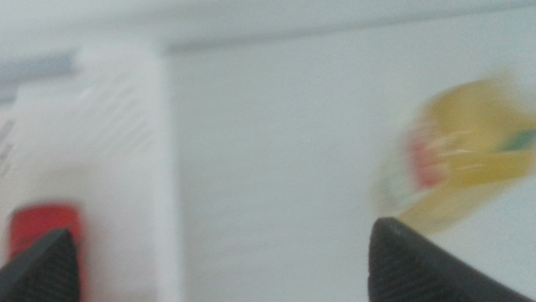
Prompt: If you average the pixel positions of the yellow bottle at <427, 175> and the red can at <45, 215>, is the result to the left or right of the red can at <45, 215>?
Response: right

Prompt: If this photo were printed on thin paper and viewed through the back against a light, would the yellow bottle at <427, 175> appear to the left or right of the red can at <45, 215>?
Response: left

